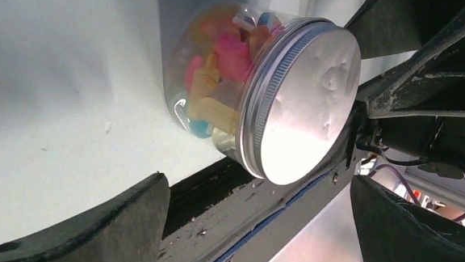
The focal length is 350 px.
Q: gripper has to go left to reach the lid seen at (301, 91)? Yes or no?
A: No
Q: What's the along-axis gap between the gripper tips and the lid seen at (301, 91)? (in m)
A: Approximately 0.032 m
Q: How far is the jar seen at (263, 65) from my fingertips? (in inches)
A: Approximately 1.9 in
